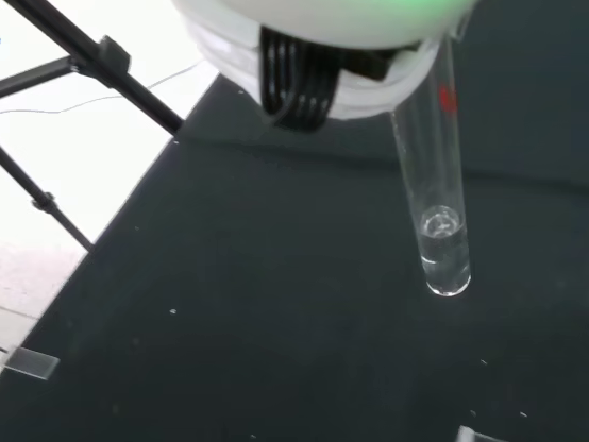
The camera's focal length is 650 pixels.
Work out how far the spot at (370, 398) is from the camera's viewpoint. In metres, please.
0.404
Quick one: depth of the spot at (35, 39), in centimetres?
258.5
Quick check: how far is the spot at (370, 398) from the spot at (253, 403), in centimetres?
7.6
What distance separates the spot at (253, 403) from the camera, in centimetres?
42.1
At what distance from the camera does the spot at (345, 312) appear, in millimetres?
449
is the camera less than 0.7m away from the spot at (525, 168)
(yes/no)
Yes
